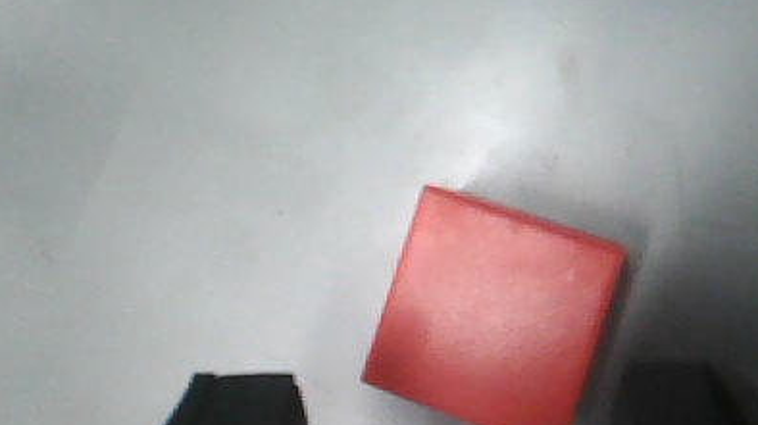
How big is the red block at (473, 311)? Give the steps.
Real size ≈ 3.3 cm
Opposite edges: (393, 286), (595, 351)
Size in pixels = √((595 - 393)² + (351 - 286)²) = 212 px
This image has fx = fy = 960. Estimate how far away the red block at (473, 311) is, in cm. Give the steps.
Distance = focal length × real size / size in pixels = 960 × 3.3 / 212 = 14.9 cm
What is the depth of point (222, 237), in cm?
19.4
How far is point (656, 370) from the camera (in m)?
0.112
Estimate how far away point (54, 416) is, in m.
0.199
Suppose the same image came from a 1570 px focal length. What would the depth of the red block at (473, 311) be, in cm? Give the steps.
Distance = focal length × real size / size in pixels = 1570 × 3.3 / 212 = 24.4 cm
